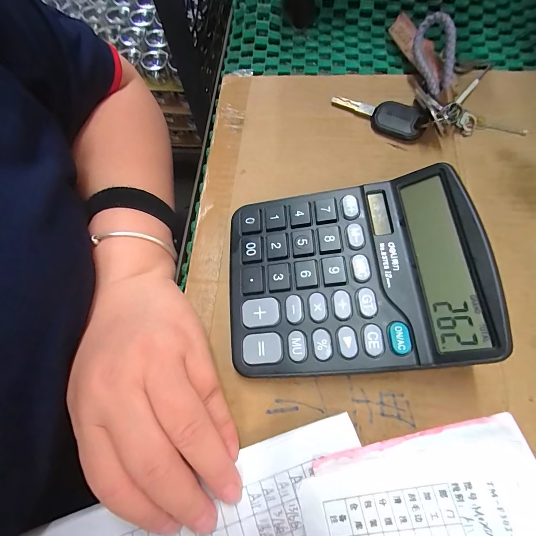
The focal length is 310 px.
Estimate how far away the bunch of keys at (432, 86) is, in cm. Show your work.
Edge pixels: (424, 18), (524, 135)
Physical span ≈ 12.2 cm
Span in pixels = √((524 - 424)² + (135 - 18)²) = 154 px
Distance = focal length · physical span / span in pixels = 310 · 12.2 / 154 = 24.6 cm
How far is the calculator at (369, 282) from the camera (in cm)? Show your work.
Edge pixels: (228, 273), (499, 274)
Physical span ≈ 16.4 cm
Span in pixels = √((499 - 228)² + (274 - 273)²) = 271 px
Distance = focal length · physical span / span in pixels = 310 · 16.4 / 271 = 18.8 cm
